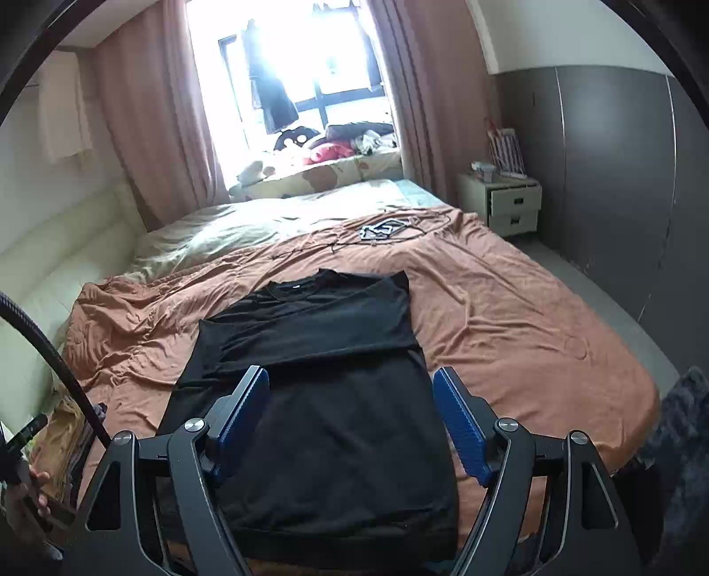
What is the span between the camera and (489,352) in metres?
0.487

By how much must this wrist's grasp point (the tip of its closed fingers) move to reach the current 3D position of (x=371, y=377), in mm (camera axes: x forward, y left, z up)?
(375, -36, -102)

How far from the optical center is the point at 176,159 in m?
1.386

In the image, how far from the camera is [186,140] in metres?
1.315

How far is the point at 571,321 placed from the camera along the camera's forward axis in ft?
1.588

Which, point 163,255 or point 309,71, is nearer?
point 163,255

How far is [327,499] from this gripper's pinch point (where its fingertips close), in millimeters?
315

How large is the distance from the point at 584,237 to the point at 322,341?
145.8 cm

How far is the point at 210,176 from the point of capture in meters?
1.487

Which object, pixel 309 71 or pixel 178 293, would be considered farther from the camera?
pixel 309 71

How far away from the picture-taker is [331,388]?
1.652ft

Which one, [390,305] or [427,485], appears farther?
[390,305]

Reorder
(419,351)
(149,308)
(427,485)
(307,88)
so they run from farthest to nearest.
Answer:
(307,88) → (149,308) → (419,351) → (427,485)

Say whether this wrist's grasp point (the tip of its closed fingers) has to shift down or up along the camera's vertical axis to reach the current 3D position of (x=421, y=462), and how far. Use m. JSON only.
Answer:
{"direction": "down", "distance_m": 0.196}

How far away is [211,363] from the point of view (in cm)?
63.1

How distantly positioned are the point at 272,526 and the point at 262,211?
1.430 m

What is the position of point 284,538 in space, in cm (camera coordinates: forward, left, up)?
(28.6, 9.5, -33.7)

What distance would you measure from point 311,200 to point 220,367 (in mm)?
1228

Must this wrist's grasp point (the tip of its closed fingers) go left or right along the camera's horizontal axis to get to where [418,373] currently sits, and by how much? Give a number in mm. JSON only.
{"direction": "right", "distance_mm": 121}

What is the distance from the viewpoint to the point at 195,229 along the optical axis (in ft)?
4.587

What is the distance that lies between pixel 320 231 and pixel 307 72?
63.70 inches

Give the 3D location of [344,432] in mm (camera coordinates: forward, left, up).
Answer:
(421, 11, -210)

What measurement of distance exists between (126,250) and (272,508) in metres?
1.833

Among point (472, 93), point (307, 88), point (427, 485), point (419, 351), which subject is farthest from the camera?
point (307, 88)

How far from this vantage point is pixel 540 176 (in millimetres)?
1276

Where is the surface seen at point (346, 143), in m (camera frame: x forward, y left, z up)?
(1.741, 0.028, 1.107)

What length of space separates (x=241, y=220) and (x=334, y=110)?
1543 mm
